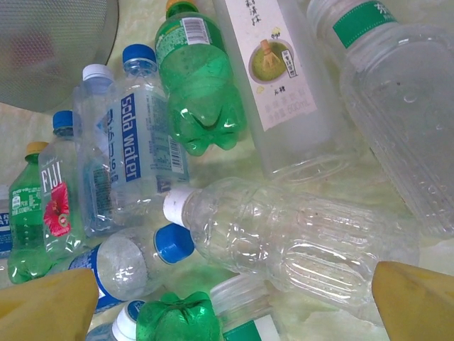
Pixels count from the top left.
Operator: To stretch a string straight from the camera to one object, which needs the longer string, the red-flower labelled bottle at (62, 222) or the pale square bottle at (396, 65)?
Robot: the red-flower labelled bottle
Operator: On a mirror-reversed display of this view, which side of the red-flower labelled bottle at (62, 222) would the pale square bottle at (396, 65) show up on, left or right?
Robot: left
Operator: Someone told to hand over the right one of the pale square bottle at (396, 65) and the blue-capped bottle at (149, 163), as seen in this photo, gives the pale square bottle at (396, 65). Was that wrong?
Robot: no
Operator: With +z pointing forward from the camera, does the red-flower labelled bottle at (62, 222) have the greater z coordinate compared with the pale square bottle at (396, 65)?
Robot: yes
